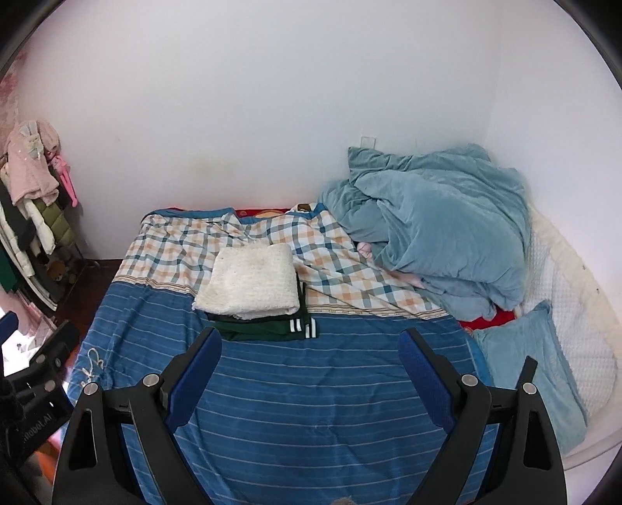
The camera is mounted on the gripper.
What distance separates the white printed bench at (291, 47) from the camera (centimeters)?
can't see any white printed bench
From the camera, how far is the crumpled teal blanket at (439, 218) (centimeters)?
about 91.4 cm
